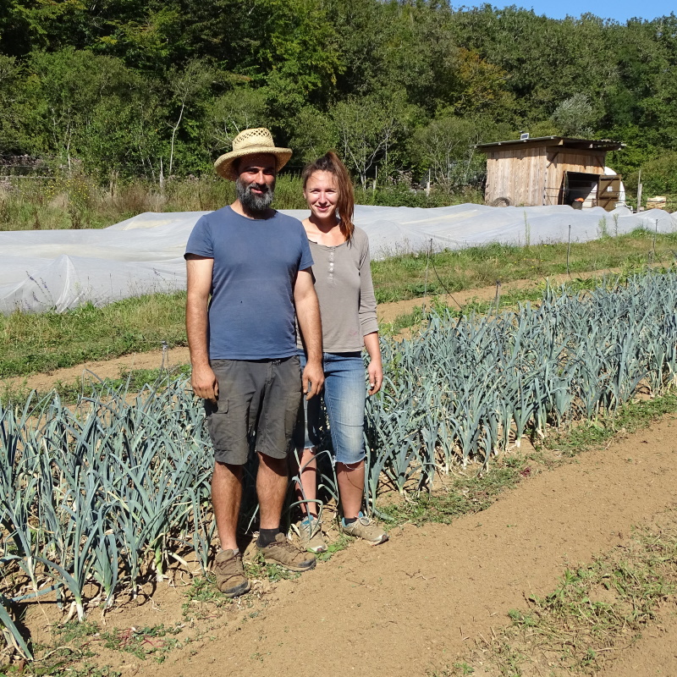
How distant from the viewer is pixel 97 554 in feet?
6.75

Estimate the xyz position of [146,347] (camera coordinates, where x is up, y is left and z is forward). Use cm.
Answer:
(-7, 155, 560)

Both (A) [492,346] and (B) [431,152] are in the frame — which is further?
(B) [431,152]

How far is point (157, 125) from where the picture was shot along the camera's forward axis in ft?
70.2

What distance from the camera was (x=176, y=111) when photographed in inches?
897

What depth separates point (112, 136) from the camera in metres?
16.6

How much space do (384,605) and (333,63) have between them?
30.0m

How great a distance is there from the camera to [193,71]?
2277 centimetres

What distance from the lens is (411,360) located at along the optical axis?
3564mm

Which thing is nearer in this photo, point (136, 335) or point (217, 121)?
point (136, 335)

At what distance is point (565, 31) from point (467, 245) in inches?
1538

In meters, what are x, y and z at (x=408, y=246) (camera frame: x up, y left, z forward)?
(1.32, -1.00, 9.93)

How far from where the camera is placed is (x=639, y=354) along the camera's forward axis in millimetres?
3994

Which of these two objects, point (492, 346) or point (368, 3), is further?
point (368, 3)

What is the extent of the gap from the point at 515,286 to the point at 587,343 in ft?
15.4

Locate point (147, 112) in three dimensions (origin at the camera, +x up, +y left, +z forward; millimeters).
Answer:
(6776, 5712, 20656)

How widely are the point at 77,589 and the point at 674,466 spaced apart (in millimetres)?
2658

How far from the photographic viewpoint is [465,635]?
2.10 meters

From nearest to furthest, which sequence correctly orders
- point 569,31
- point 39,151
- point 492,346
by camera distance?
point 492,346
point 39,151
point 569,31

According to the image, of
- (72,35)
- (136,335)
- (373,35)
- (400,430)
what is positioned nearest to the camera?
(400,430)

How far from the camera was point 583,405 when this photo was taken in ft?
12.4

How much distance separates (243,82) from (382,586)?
25.6 meters

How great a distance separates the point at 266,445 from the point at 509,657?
986 millimetres
